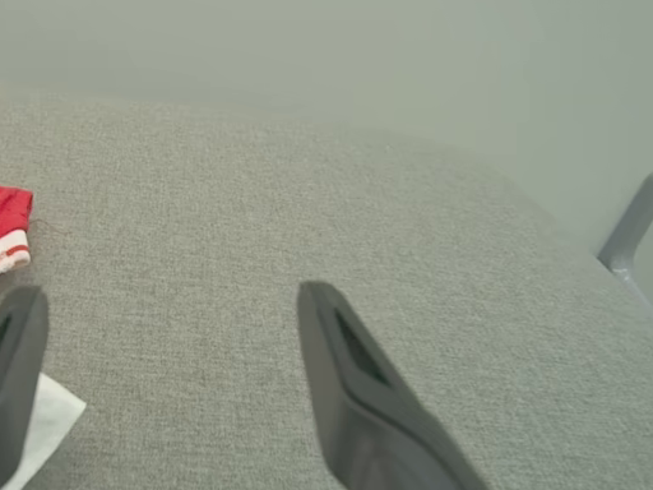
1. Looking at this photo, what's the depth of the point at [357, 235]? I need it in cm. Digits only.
37.5
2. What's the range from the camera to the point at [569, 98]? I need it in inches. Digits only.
37.4
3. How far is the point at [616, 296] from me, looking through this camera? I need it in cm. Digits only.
41.9
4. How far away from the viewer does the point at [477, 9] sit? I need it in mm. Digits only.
843
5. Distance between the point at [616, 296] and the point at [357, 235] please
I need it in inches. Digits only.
6.2
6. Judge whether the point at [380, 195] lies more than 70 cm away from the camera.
no
